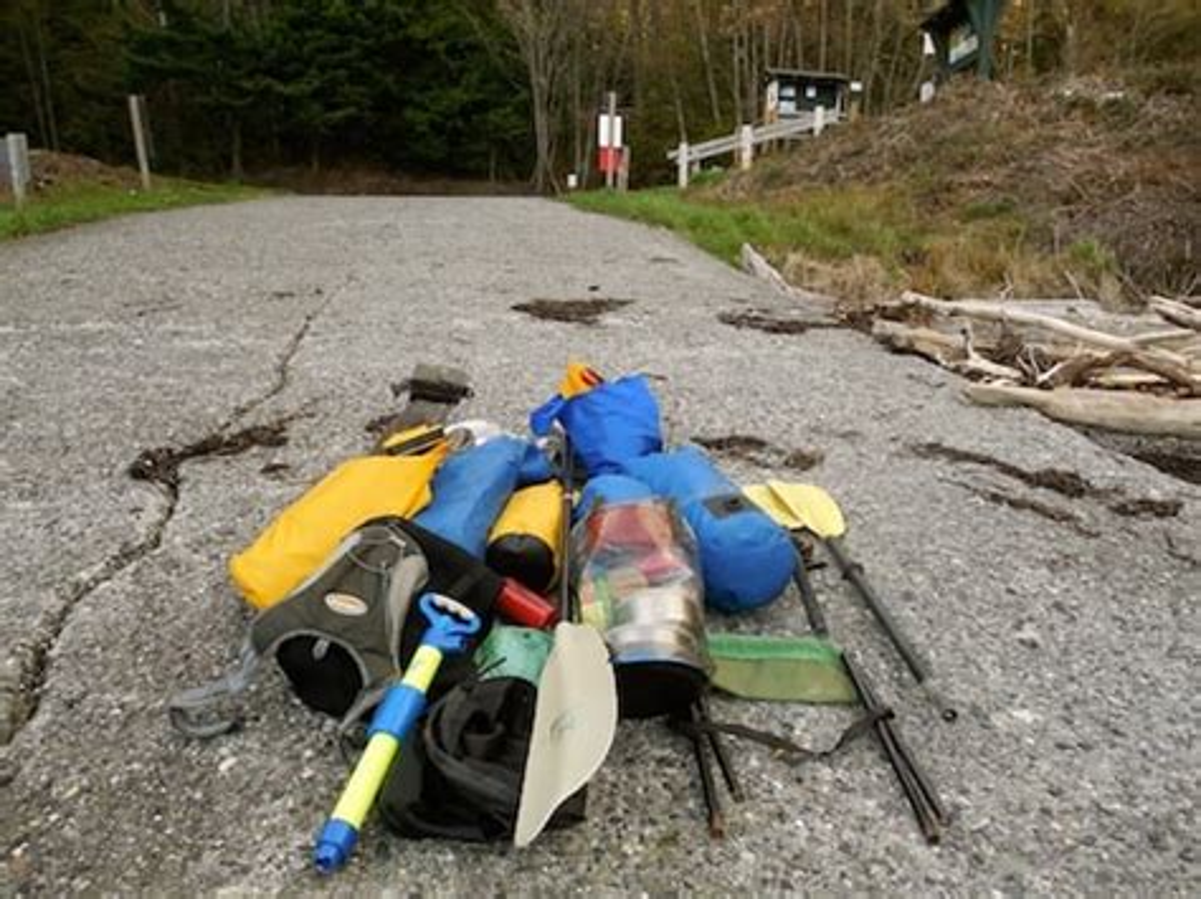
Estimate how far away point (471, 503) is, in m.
2.021
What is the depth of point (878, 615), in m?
1.985
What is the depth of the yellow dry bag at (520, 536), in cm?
186.3
